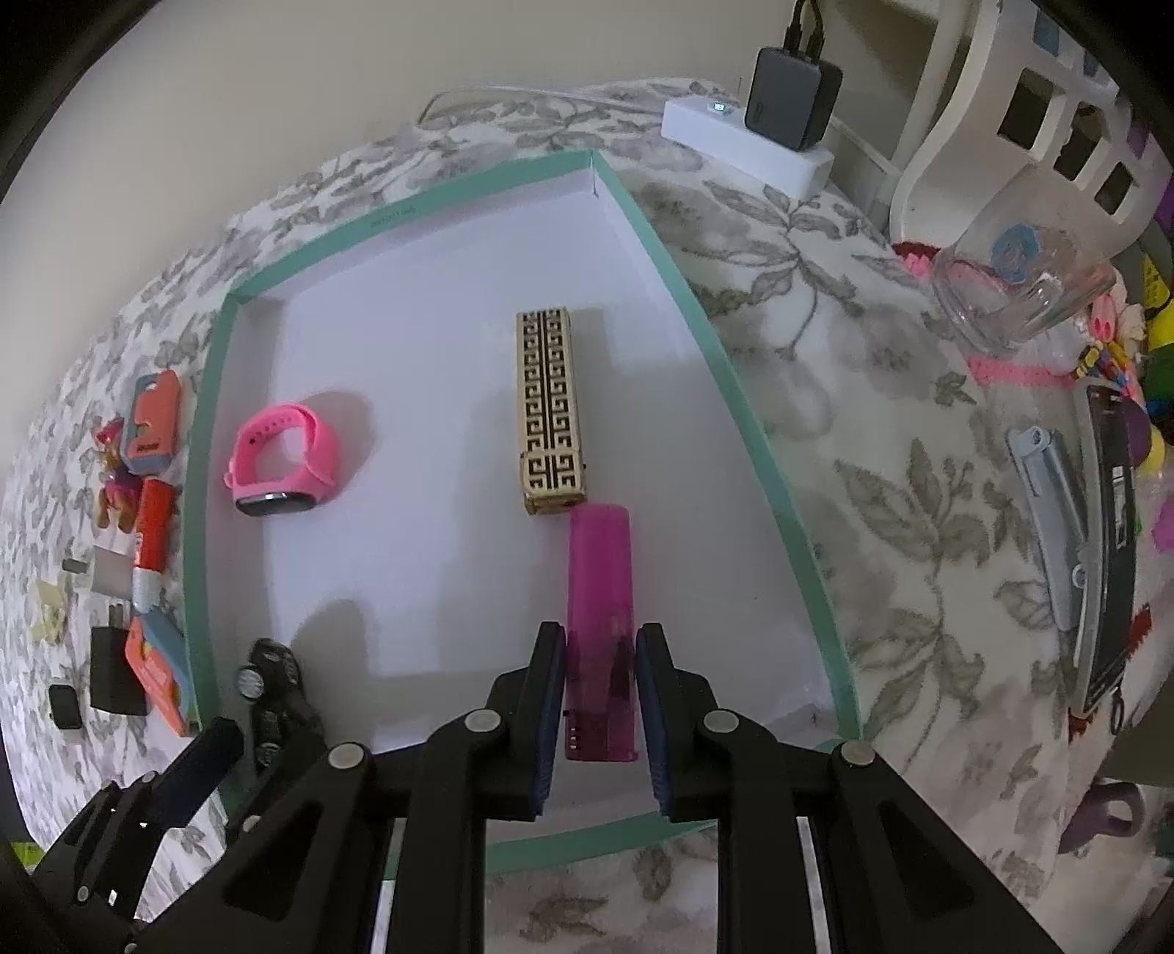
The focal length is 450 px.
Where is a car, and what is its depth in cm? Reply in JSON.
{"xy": [271, 684], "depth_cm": 12.0}
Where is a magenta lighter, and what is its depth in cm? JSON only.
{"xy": [601, 634], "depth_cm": 12.0}
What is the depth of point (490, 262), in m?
0.195
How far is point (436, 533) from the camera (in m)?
0.158
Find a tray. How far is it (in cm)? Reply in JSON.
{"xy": [417, 588], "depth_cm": 15.3}
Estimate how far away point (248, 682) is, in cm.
11.3
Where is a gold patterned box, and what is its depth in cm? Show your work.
Pixel: (548, 415)
Edges: (519, 413), (576, 408)
Size in the image = sqrt((576 - 519)^2 + (413 - 408)^2) = 57 px
Actual size ≈ 2.0 cm
Depth = focal length * actual size / size in the image = 450 * 2.0 / 57 = 15.8 cm
